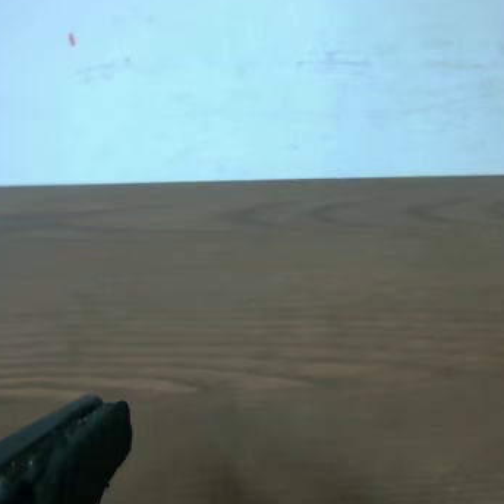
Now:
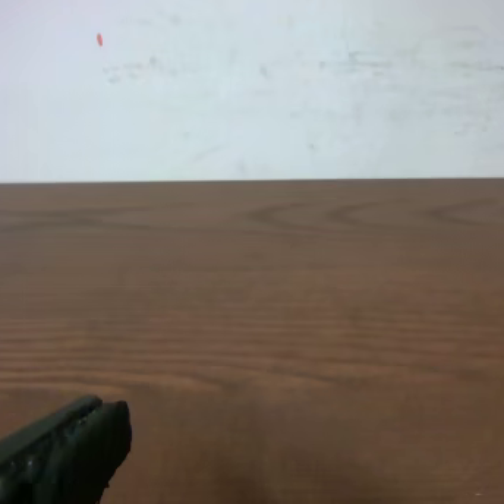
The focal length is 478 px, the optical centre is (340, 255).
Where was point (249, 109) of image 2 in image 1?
[227, 109]
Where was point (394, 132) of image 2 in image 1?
[373, 131]
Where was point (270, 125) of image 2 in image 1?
[248, 125]
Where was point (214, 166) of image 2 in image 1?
[193, 166]
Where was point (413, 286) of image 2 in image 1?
[392, 284]
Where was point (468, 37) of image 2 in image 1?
[444, 36]
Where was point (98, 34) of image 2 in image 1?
[70, 33]
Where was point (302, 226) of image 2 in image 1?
[281, 226]
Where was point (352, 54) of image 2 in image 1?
[329, 54]
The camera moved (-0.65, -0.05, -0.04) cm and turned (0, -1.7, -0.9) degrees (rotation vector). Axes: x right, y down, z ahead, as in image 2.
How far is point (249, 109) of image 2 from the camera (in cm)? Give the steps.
Same point in image 1: (227, 109)
Lens distortion: small
Without the rotation = (227, 109) rotated by (0, 1.7, 0.9) degrees = (244, 108)
Shift in x = 244 − 249 = -5 px, too small to triangulate
Depth by eye ≈ 56.7 cm
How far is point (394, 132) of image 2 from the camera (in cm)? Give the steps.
Same point in image 1: (373, 131)
Lens distortion: small
Without the rotation = (373, 131) rotated by (0, 1.7, 0.9) degrees = (389, 131)
Shift in x = 389 − 394 = -5 px, too small to triangulate
Depth by eye ≈ 59.5 cm
